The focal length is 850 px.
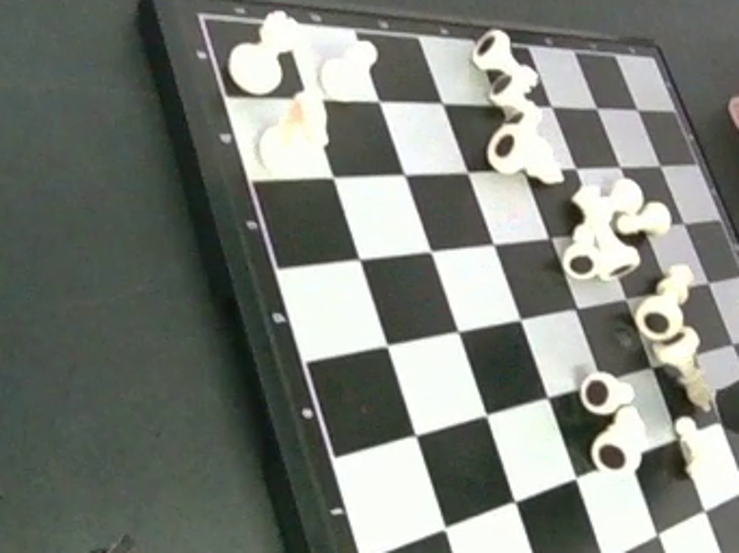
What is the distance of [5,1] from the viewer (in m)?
0.28

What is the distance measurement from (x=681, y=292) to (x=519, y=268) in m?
0.08

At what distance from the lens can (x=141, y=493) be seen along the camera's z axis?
24.6cm

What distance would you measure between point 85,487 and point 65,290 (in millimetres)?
58

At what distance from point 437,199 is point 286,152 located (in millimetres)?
64

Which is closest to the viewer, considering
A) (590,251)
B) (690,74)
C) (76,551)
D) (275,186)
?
(76,551)

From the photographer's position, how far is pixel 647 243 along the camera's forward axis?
38.0 cm

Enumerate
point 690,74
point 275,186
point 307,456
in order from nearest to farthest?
1. point 307,456
2. point 275,186
3. point 690,74

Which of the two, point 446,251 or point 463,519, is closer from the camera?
point 463,519

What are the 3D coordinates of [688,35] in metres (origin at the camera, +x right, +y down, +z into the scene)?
(0.195, -0.148, 0.504)

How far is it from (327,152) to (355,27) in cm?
6.3

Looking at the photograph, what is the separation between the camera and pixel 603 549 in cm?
30.0

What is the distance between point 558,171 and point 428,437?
0.14 meters

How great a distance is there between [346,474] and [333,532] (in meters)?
0.02

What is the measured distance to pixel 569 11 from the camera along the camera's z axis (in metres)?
0.45

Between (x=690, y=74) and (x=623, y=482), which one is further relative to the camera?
(x=690, y=74)

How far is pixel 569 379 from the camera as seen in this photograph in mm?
323

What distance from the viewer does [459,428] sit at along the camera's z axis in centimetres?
28.8

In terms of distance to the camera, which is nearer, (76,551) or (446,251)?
(76,551)

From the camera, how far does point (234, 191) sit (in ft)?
0.92

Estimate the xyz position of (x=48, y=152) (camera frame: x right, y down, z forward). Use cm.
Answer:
(-9.8, -3.8, 27.3)

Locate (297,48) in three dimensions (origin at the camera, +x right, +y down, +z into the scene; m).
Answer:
(-0.026, -0.083, 0.318)

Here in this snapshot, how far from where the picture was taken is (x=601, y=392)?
12.50 inches
